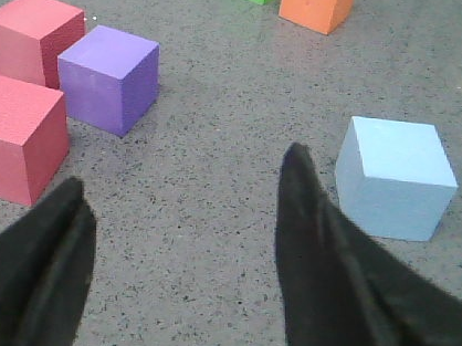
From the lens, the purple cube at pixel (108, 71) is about 42 cm away.
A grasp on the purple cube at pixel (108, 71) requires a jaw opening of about 9 cm.
